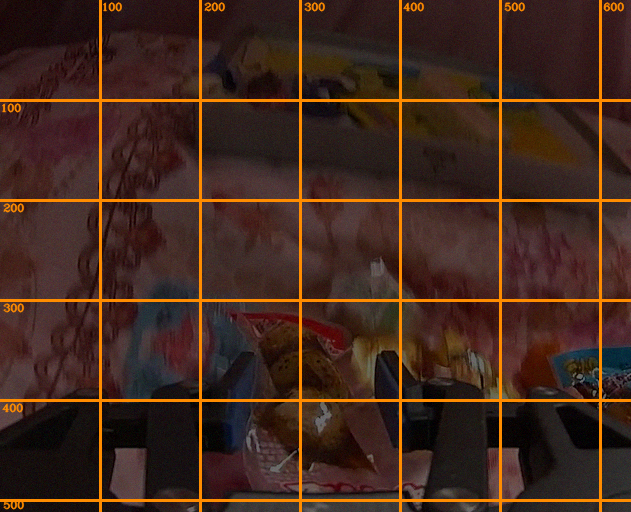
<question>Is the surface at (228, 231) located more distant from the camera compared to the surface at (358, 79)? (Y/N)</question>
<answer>N</answer>
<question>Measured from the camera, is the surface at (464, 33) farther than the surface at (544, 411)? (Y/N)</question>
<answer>Y</answer>
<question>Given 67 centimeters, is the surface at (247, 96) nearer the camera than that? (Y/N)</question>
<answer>Y</answer>
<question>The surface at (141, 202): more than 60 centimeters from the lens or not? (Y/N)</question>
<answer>N</answer>
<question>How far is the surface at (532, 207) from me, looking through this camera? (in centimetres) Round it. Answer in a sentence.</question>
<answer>Looking through the camera, the surface at (532, 207) is about 33 centimeters away.</answer>
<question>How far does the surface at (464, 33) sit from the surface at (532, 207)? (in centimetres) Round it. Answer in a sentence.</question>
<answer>The direct distance between the surface at (532, 207) and the surface at (464, 33) works out to 39 centimeters.</answer>
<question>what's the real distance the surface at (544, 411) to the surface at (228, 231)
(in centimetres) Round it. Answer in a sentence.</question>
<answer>A straight line from the surface at (544, 411) to the surface at (228, 231) would be 21 centimeters long.</answer>
